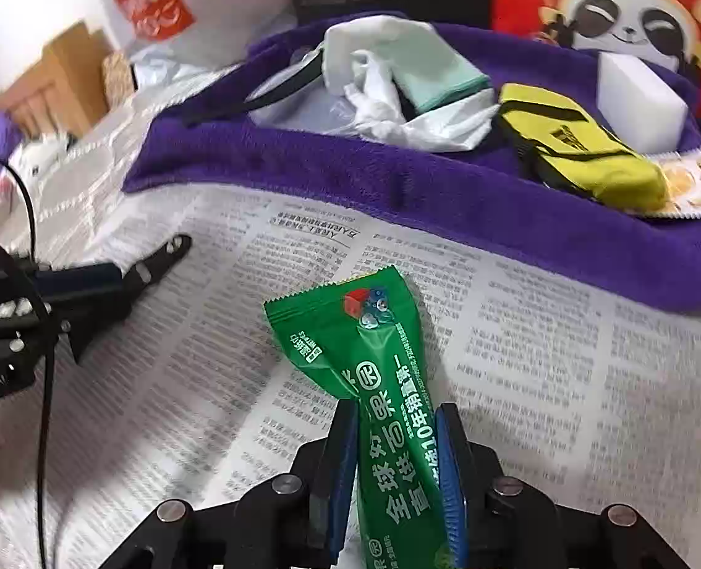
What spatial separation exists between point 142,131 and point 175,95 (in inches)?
2.82

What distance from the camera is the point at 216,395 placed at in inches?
5.54

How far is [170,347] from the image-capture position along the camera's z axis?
158 millimetres

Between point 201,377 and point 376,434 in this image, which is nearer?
point 376,434

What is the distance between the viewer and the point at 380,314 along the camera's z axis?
139 mm

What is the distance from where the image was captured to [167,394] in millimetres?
144

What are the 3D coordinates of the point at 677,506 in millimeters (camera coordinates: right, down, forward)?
(115, 78, 80)

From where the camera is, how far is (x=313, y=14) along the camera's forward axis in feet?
1.09

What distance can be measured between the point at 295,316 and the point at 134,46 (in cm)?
45.7

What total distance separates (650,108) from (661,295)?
0.395 ft

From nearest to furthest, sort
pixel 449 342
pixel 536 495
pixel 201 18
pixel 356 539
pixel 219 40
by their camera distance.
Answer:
1. pixel 536 495
2. pixel 356 539
3. pixel 449 342
4. pixel 201 18
5. pixel 219 40

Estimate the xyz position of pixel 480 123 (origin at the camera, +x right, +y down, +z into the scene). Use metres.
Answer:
(0.071, -0.094, 0.195)

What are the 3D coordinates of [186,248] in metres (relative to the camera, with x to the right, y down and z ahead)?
(-0.090, -0.021, 0.195)

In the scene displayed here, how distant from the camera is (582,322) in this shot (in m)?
0.13

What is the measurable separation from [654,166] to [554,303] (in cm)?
8.6

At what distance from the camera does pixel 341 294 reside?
143 millimetres

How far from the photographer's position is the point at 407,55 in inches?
8.32

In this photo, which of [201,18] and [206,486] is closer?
[206,486]

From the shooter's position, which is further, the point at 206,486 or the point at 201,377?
the point at 201,377

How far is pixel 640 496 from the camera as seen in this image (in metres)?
0.09

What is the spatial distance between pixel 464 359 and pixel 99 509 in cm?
16.7

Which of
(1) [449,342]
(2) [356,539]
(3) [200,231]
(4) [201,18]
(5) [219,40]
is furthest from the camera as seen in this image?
(5) [219,40]

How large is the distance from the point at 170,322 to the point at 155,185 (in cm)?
12.6
